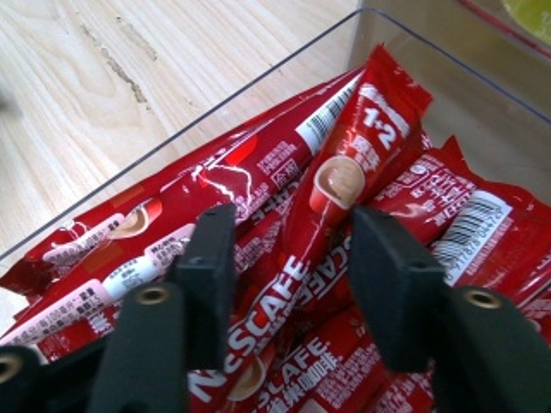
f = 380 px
The direct distance between the tray at <150, 162> and pixel <340, 193> works out to 127 mm.
The distance of pixel <345, 35> from pixel <216, 264> is about 237 mm.
The camera sees the tray at <150, 162> at a depth of 201 mm.
The vector from pixel <433, 238> to pixel <266, 90> has a length of 153 mm.
Looking at pixel <160, 43> and pixel <216, 264>, what sits nearer the lens is pixel <216, 264>.
The estimated distance from pixel <160, 43> to pixel <154, 240> is 193 mm.
